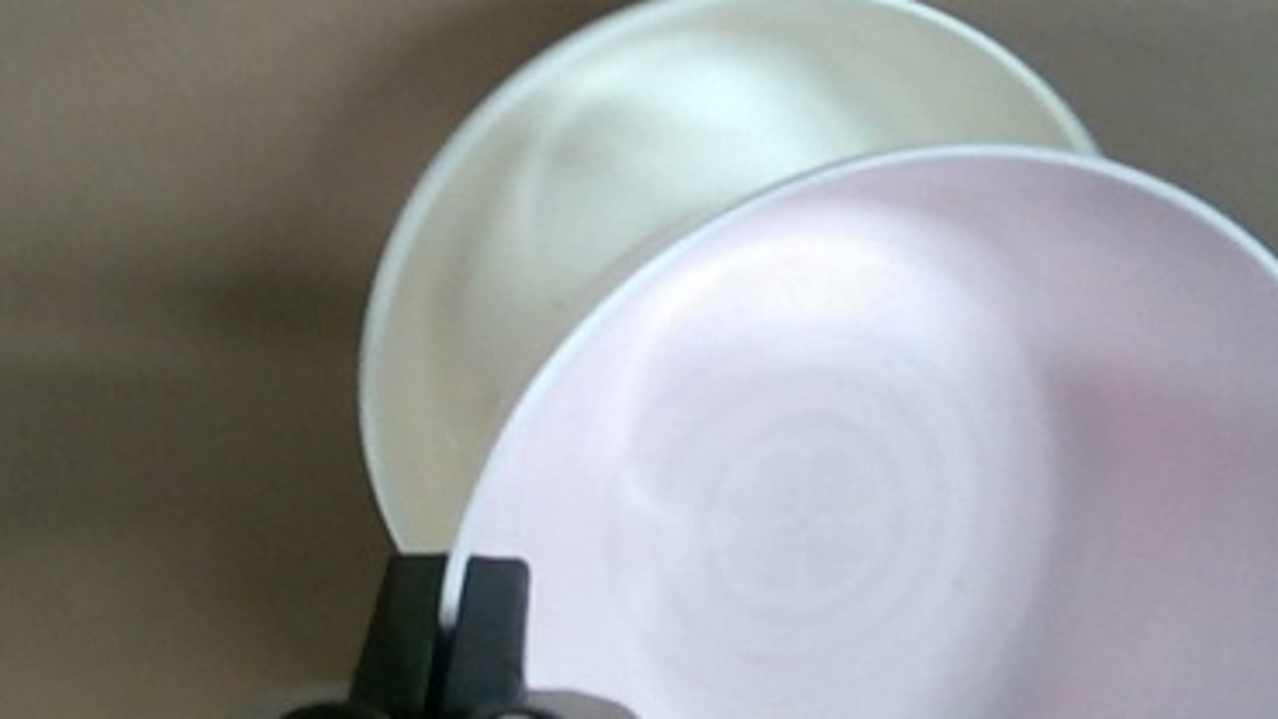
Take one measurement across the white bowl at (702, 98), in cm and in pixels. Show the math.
Physical size ≈ 10.9 cm
Edges: (360, 382), (947, 18)
Size in pixels = √((947 − 360)² + (382 − 18)²) = 691 px
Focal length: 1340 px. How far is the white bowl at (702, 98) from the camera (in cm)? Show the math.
Depth = focal length × physical size ÷ size in pixels = 1340 × 10.9 ÷ 691 = 21.1 cm
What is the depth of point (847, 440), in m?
0.19
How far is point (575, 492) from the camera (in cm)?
18.5
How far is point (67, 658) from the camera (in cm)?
23.4
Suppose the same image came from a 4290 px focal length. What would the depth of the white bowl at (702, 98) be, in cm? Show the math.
Depth = focal length × physical size ÷ size in pixels = 4290 × 10.9 ÷ 691 = 67.7 cm
